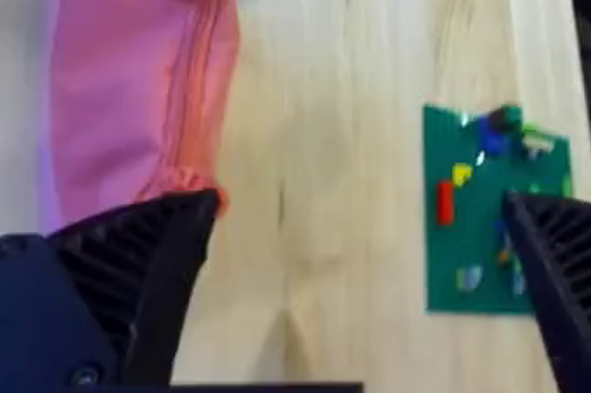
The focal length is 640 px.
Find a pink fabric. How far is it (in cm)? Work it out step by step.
Position in the image: (142, 2)
Endpoints: (48, 57), (233, 66)
Apparent size = √((233 − 48)² + (66 − 57)²) = 185 px
True size ≈ 10.1 cm
Distance from the camera = focal length × true size ÷ apparent size = 640 × 10.1 ÷ 185 = 34.9 cm
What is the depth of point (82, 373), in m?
0.110
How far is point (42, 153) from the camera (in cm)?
35.3
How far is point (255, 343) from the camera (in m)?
0.387
